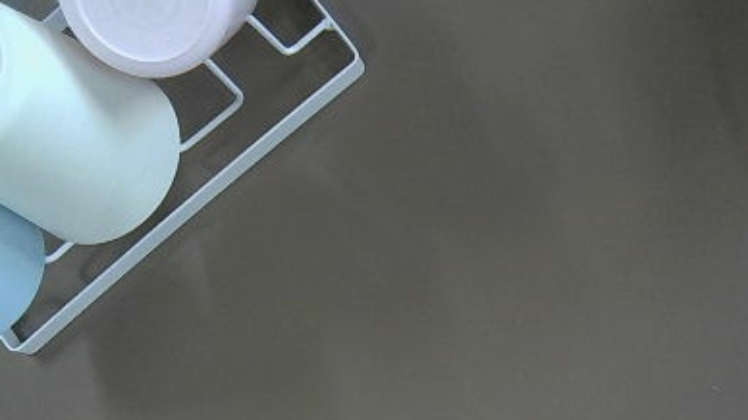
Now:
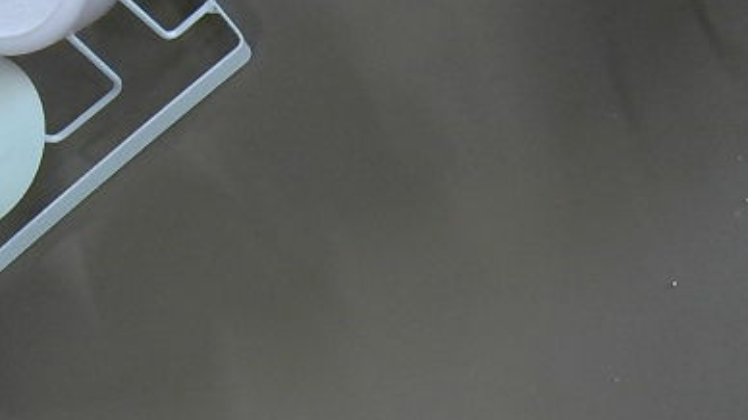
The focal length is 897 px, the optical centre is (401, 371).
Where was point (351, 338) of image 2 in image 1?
[455, 342]
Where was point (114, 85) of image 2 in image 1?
[236, 98]
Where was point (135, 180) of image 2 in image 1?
[253, 188]
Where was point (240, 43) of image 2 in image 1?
[354, 58]
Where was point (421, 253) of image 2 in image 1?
[524, 261]
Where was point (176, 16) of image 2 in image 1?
[295, 32]
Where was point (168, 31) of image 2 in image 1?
[288, 47]
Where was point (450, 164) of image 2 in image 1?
[554, 176]
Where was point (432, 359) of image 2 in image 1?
[533, 364]
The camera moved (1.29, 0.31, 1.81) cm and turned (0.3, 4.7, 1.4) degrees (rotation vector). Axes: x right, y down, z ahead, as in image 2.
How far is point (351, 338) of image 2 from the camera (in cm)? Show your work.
Same point in image 1: (455, 342)
Lens distortion: small
Without the rotation = (455, 342) rotated by (-0.3, -4.7, -1.4) degrees = (381, 346)
Shift in x = 381 - 351 = 30 px
Pixels from centre = 381 - 401 = -20 px
Depth = (focal length · move right - pixels from centre · move ahead) / shift = (897 · 1.29 - (-20) · 1.81) / 30 = (1157.13 - (-36.2)) / 30 = 1193.33 / 30 = 39.8 cm
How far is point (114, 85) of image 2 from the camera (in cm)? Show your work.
Same point in image 1: (236, 98)
Lens distortion: small
Without the rotation = (236, 98) rotated by (-0.3, -4.7, -1.4) degrees = (152, 103)
Shift in x = 152 - 114 = 38 px
Pixels from centre = 152 - 401 = -249 px
Depth = (focal length · move right - pixels from centre · move ahead) / shift = (897 · 1.29 - (-249) · 1.81) / 38 = (1157.13 - (-450.69)) / 38 = 1607.82 / 38 = 42.3 cm
